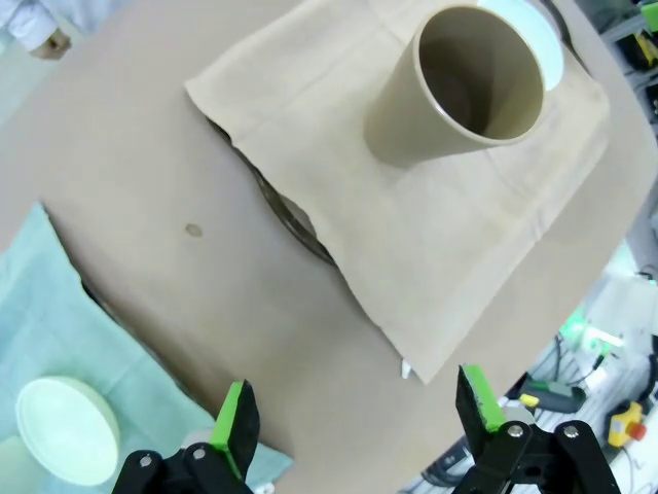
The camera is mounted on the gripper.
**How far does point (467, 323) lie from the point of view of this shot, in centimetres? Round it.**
about 36 cm

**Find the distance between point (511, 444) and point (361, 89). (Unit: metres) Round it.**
about 0.31 m

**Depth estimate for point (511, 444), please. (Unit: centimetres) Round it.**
about 8 cm

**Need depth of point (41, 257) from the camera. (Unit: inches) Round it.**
about 11 in

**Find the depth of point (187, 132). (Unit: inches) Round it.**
about 12 in

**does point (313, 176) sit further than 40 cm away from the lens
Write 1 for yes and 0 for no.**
0

